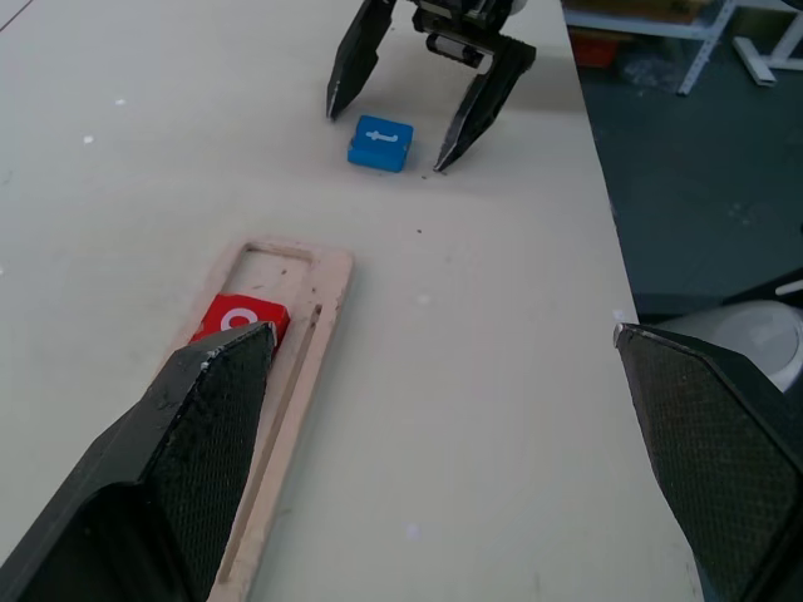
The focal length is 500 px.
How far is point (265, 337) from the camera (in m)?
0.10
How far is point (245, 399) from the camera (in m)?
0.09
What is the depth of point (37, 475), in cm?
17.1
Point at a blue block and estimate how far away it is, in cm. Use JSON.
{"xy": [380, 144], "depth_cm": 26.5}
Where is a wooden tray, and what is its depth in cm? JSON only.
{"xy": [303, 276], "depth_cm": 22.5}
